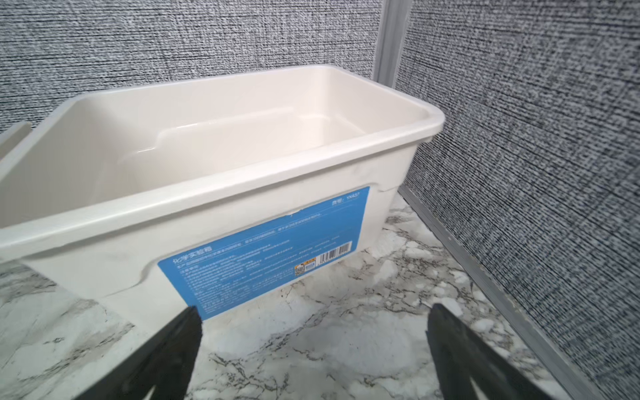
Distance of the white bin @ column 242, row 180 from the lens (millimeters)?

Roughly 130 mm.

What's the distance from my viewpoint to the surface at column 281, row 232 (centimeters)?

The camera is 19.3 cm from the surface at column 281, row 232.

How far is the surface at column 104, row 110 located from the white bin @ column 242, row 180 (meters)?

About 0.238 m apart.

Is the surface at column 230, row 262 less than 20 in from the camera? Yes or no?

Yes.

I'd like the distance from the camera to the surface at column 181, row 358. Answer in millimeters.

Close to 82 mm.

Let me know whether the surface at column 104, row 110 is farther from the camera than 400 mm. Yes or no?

No.

